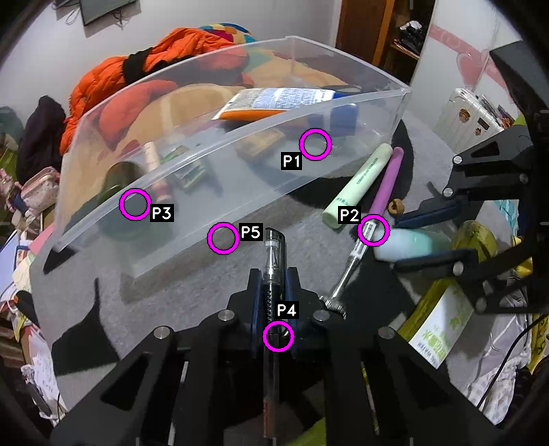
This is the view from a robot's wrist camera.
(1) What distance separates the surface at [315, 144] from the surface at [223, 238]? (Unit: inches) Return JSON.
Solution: {"value_in": 3.4}
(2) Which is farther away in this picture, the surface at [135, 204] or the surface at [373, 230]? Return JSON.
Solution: {"value": "surface at [373, 230]"}
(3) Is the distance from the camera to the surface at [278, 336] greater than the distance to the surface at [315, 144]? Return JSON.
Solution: {"value": false}
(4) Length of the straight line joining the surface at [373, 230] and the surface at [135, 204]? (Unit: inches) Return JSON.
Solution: {"value_in": 5.8}
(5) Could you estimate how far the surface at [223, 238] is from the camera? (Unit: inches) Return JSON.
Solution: {"value_in": 5.6}
